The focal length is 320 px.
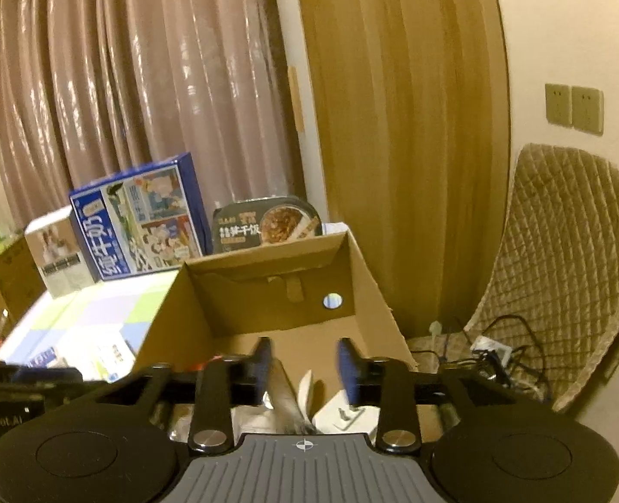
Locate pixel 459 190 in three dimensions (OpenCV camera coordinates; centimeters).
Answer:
(37.3, -15.7, 73.6)

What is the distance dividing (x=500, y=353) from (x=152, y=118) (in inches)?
63.24

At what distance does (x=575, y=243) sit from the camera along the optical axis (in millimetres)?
452

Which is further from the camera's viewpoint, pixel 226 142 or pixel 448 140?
pixel 226 142

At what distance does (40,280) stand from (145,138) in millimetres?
851

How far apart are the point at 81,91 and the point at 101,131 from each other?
0.265 m

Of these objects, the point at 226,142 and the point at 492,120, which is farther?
the point at 226,142

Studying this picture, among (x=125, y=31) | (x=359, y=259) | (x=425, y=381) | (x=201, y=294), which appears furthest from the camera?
(x=125, y=31)

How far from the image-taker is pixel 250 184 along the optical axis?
149.9 centimetres

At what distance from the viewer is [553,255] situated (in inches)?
20.50

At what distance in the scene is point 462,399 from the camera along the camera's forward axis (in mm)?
66

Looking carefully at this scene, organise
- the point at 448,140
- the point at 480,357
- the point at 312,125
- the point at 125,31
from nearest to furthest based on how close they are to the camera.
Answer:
the point at 480,357
the point at 448,140
the point at 312,125
the point at 125,31

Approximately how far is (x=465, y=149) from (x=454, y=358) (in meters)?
0.497

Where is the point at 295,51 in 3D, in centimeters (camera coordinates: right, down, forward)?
(-3.8, -59.6, 82.6)

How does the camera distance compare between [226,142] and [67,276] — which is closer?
[67,276]

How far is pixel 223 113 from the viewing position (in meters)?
1.347

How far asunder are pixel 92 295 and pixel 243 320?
42.6 centimetres

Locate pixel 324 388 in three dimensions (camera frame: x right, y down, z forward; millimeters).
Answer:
(17, 154, 340)

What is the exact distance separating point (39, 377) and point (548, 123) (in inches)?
34.96

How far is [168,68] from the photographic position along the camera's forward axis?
1.245 m

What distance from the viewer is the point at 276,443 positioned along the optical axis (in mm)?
54

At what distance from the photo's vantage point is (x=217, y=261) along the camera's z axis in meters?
0.382

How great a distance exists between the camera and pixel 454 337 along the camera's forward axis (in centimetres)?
75.9
